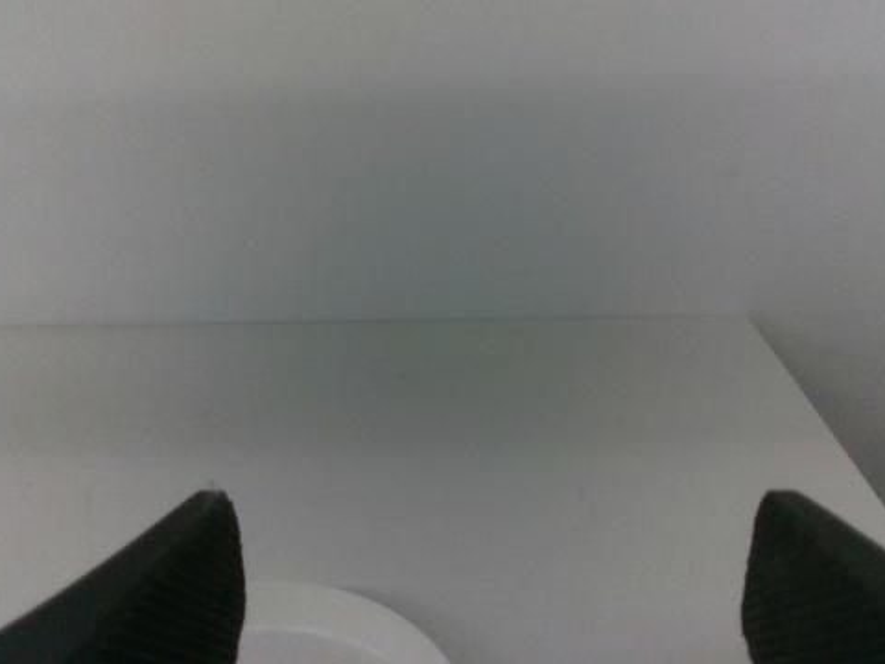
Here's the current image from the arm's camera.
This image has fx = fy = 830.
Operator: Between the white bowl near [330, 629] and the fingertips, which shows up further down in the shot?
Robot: the white bowl near [330, 629]
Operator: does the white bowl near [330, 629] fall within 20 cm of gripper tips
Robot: no
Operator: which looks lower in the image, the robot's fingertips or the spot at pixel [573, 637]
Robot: the spot at pixel [573, 637]
